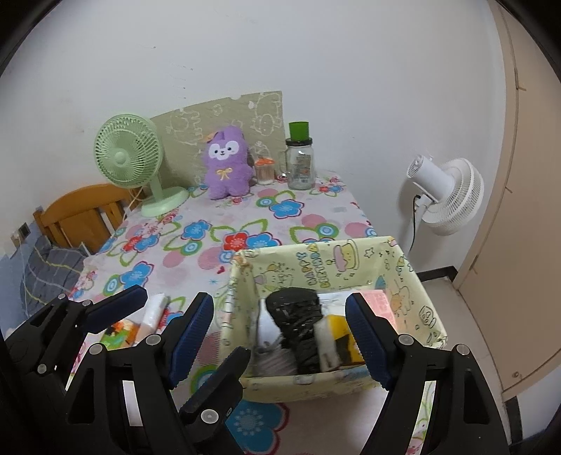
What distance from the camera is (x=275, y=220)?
476mm

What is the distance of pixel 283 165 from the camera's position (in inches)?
26.94

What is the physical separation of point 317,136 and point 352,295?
638 mm

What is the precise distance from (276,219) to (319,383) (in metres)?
0.383

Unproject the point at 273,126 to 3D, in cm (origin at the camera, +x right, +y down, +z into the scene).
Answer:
(-1.6, -35.4, 60.5)

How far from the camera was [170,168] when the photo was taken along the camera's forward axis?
665 mm

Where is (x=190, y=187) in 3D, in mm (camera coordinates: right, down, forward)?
(-312, -189, 709)

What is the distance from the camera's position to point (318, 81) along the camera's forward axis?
1.689ft

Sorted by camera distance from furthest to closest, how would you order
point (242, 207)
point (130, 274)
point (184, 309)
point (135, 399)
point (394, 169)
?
point (394, 169) > point (242, 207) > point (130, 274) > point (184, 309) > point (135, 399)

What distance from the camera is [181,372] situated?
6.7cm

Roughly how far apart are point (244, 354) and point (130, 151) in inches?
21.36

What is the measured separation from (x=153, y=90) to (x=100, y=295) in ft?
2.047

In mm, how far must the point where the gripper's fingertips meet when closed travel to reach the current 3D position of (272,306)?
89

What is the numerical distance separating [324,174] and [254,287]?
0.512 m

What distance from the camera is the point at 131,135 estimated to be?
388 mm

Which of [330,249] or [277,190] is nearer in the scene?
[330,249]

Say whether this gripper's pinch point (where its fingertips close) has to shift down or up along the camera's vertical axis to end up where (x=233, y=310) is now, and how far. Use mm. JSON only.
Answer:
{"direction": "down", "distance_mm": 29}

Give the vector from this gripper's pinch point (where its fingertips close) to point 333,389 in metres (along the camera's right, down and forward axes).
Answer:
(0.045, 0.088, 0.016)

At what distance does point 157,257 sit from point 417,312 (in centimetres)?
46.3

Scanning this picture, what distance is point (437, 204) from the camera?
56.5cm

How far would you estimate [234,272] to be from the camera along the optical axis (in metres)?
0.222

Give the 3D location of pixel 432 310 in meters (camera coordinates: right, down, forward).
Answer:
(0.141, 0.065, 0.154)

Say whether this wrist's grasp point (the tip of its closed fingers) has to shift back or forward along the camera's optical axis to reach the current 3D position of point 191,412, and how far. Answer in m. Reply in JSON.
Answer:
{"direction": "back", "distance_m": 0.072}

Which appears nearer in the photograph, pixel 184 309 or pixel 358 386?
pixel 358 386

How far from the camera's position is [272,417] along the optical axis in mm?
174

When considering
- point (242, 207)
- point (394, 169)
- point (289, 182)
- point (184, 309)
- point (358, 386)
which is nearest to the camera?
point (358, 386)
